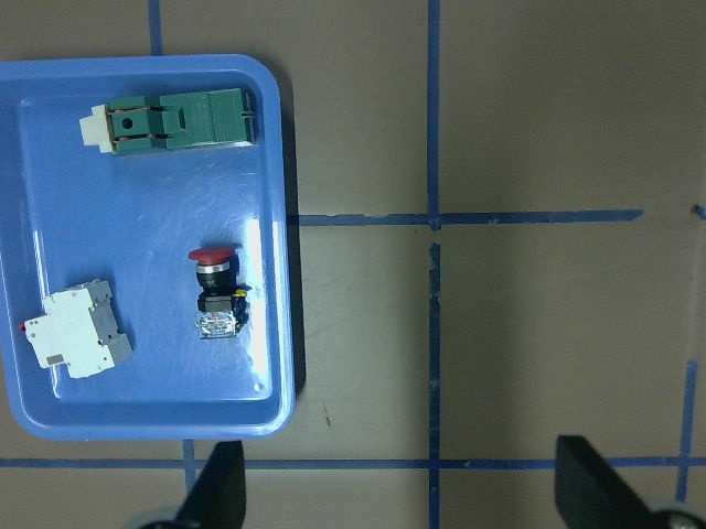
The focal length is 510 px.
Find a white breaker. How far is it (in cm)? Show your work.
Location: (77, 335)
Edge pixels: (61, 292), (90, 375)
Size in pixels = sqrt((90 - 61)^2 + (375 - 292)^2) = 88 px
Physical size ≈ 7.8 cm
Distance = focal length * physical size / size in pixels = 510 * 7.8 / 88 = 45.2 cm
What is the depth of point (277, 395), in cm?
47.3
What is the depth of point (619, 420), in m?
0.488
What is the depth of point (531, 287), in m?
0.468
